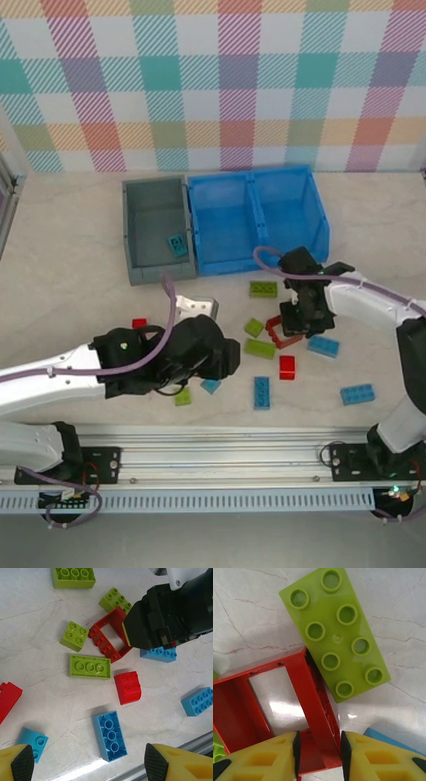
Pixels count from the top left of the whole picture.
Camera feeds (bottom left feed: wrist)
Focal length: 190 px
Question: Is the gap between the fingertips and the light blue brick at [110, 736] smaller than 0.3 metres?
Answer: Yes

